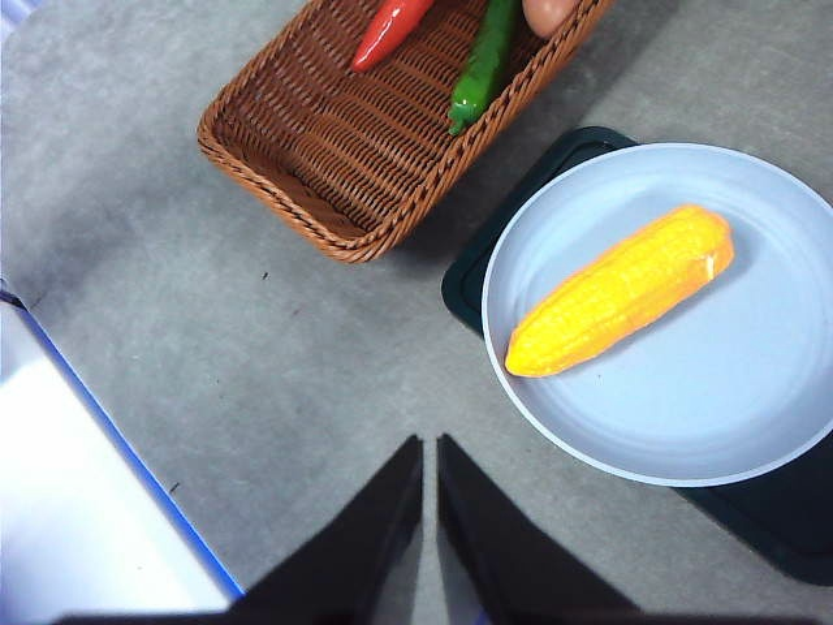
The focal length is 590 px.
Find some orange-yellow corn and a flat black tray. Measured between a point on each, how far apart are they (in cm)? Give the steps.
Orange-yellow corn: pixel (622, 289), depth ≈ 30.5 cm
Flat black tray: pixel (768, 520), depth ≈ 29.3 cm
Difference in the image plane ≈ 13.4 cm
Depth difference = 30.5 - 29.3 = 1.2 cm
Distance = sqrt(difference in the image plane^2 + depth difference^2) = sqrt(13.4^2 + 1.2^2) = 13.5 cm
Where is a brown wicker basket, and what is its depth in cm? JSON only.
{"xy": [340, 158], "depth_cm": 43.9}
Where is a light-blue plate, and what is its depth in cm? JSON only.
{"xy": [729, 417], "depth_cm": 30.9}
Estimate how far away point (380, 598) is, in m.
0.071
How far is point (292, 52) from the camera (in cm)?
43.2
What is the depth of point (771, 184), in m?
0.331
